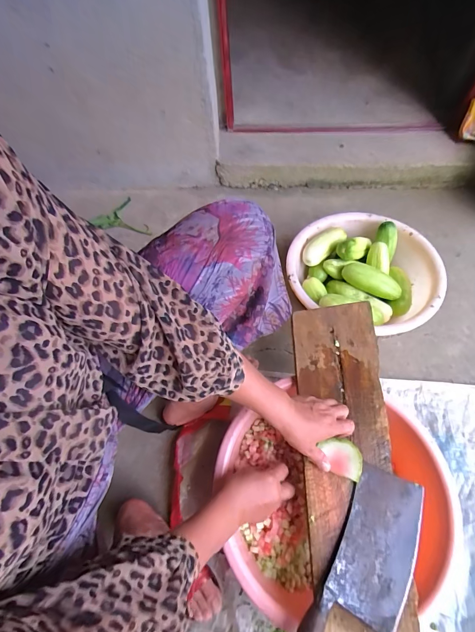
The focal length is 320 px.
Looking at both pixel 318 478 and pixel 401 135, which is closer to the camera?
pixel 318 478

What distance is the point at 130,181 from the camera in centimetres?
112.8

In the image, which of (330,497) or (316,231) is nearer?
(330,497)

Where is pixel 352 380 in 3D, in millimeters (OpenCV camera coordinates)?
(215, 121, 591)

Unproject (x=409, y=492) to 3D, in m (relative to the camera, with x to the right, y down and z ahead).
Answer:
(0.268, 0.276, 0.492)

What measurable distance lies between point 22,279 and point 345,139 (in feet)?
3.893

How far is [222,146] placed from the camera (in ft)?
3.537

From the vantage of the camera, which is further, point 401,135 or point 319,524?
point 401,135

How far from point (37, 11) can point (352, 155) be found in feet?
3.140

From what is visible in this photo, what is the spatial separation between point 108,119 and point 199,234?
31.62 inches

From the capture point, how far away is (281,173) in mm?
1046

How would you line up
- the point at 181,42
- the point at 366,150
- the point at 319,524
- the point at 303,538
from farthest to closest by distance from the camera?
the point at 366,150
the point at 181,42
the point at 303,538
the point at 319,524

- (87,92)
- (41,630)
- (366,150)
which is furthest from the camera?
(366,150)

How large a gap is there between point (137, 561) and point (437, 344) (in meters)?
0.804

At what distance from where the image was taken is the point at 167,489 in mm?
664

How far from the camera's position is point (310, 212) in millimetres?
1116

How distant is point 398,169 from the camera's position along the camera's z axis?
1054 millimetres

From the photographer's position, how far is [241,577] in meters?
0.470

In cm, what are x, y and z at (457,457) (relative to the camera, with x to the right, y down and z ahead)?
(45.9, 29.5, 65.8)

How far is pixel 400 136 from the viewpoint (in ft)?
3.713

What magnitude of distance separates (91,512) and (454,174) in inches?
53.34

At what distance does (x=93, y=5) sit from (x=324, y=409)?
3.219 feet

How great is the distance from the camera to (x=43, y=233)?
238 mm
